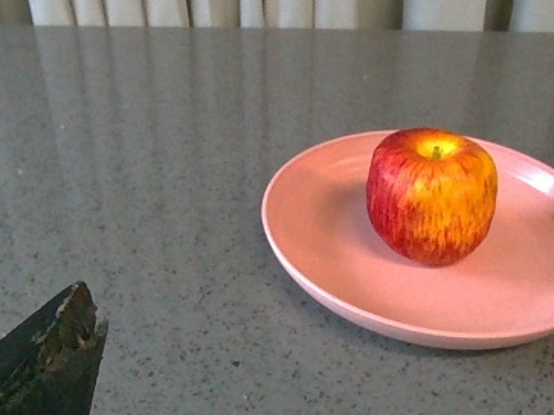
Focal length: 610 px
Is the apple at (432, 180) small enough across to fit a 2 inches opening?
No.
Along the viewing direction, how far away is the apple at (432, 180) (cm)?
30.5 centimeters.
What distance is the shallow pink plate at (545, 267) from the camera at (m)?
0.335 meters.
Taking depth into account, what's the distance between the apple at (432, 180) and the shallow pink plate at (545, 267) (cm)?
9.0 centimeters.
